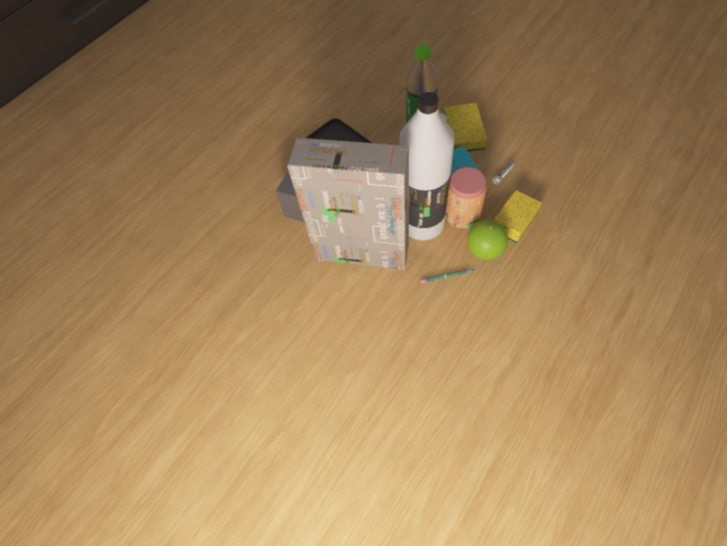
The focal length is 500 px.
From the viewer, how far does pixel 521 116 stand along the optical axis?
3.689 ft

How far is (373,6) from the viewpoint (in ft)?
4.479

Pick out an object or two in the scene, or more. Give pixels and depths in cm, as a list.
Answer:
- box (353, 200): 78.9 cm
- sponge (518, 215): 95.3 cm
- pen (445, 276): 93.1 cm

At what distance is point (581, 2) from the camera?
130.6cm

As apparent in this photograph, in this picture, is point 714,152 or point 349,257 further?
point 714,152

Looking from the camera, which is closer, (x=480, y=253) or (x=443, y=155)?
(x=443, y=155)

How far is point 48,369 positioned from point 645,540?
1013 millimetres

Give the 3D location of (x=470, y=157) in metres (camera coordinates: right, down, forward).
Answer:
(0.222, -0.239, 1.036)

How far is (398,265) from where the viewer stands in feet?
3.090

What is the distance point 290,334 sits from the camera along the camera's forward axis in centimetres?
90.5

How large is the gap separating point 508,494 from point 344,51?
1.080 meters

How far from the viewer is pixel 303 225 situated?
3.353ft

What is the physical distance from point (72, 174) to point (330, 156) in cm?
73.8

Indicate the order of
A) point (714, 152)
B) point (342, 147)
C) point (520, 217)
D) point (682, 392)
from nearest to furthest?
point (342, 147), point (682, 392), point (520, 217), point (714, 152)

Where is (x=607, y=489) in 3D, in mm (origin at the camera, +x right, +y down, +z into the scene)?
(363, 321, 742)

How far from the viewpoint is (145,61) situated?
1.324 metres

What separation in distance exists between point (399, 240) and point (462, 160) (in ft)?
0.922

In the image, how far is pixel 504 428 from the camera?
31.34 inches
